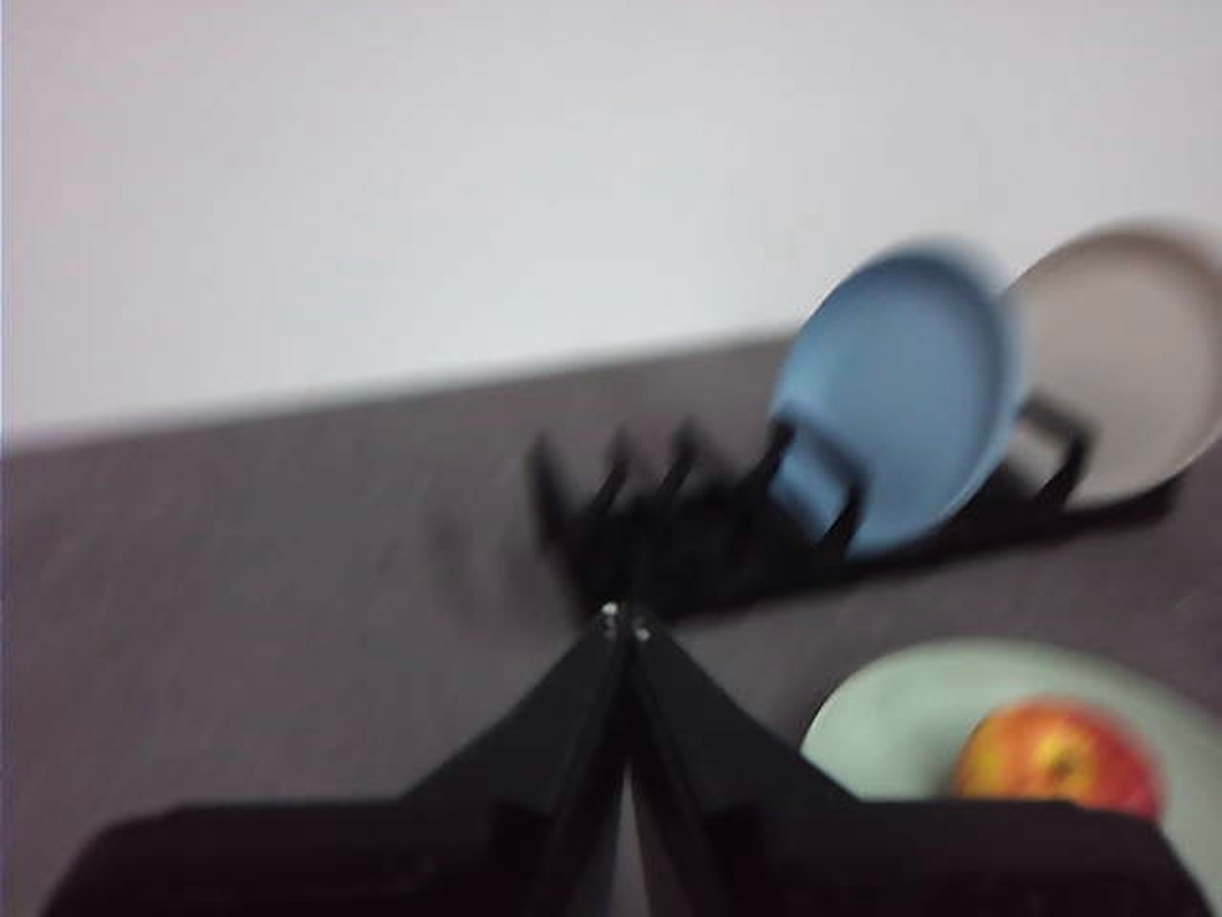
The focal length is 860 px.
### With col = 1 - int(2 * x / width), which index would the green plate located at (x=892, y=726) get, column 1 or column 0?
column 0

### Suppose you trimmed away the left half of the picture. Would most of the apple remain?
yes

